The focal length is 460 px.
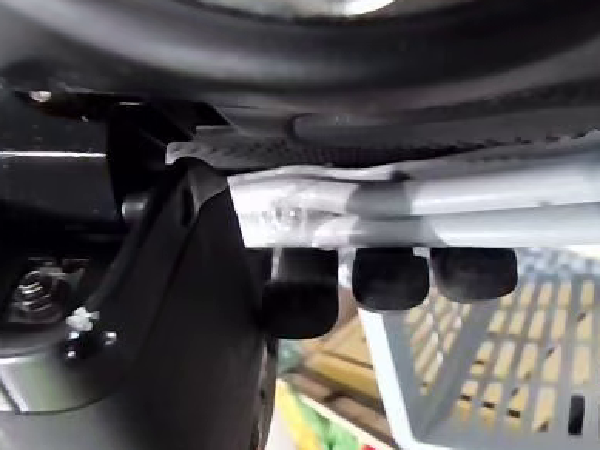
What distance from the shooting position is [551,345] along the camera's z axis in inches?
12.22

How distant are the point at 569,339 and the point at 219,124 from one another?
313mm

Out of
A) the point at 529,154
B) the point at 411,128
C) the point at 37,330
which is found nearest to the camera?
the point at 37,330

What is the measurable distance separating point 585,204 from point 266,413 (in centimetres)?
8.3

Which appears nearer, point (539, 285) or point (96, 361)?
point (96, 361)

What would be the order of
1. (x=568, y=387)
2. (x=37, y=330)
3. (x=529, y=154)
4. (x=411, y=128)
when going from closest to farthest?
(x=37, y=330), (x=411, y=128), (x=529, y=154), (x=568, y=387)

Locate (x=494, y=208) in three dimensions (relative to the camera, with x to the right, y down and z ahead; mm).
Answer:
(41, -3, 100)

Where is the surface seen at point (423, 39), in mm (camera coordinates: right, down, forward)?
(12, -19, 48)

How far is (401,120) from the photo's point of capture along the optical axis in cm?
6.5

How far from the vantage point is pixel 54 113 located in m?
0.054

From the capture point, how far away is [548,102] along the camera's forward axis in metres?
0.058

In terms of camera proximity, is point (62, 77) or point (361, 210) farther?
point (361, 210)

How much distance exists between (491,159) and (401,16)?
0.058m

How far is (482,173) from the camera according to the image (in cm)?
9.7

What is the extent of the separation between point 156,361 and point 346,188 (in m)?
0.065

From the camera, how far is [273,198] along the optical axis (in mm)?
110

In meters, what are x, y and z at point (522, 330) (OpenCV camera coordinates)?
(0.156, 0.075, 0.330)

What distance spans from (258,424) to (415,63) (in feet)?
0.262

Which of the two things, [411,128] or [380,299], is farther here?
[380,299]

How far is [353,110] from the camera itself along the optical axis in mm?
54

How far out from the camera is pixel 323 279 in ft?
0.376

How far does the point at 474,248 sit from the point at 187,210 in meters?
0.079

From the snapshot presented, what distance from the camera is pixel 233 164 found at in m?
0.103
